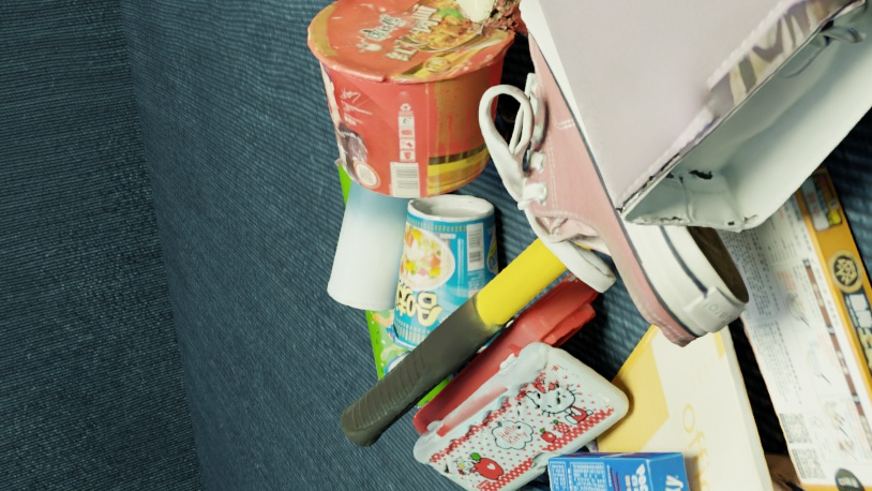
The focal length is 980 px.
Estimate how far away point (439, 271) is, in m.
0.75
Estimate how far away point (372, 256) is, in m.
0.87
